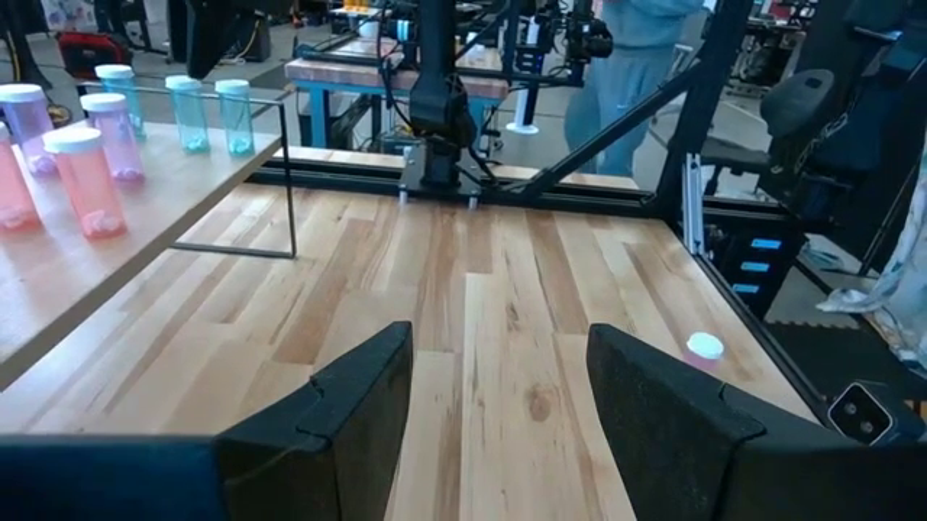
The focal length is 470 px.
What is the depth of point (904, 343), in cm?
189.1
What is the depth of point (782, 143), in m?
2.083
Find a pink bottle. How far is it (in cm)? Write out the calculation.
Pixel: (76, 143)
Edge pixels: (69, 128), (100, 238)
Size in the image = √((100 - 69)² + (238 - 128)²) = 114 px
True size ≈ 6.6 cm
Depth = focal length × true size / size in the image = 470 × 6.6 / 114 = 27.2 cm
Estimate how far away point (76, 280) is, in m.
0.253
